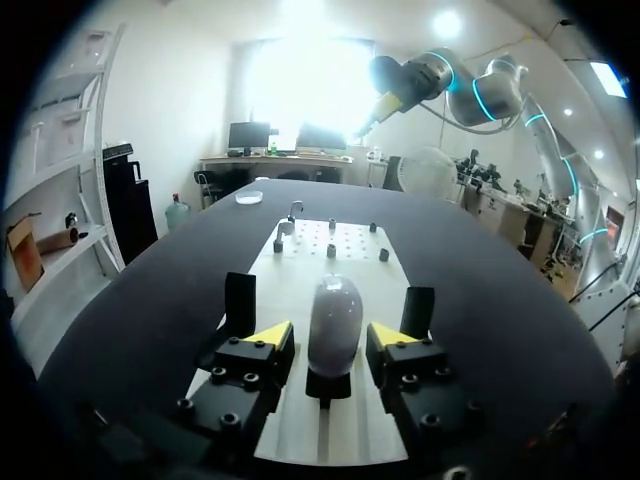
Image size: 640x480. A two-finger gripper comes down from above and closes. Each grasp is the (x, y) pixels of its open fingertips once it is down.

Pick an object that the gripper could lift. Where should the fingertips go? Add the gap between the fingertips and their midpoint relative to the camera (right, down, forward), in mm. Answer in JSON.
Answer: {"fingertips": [[285, 343], [377, 352]], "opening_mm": 46, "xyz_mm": [1, 52, 94]}

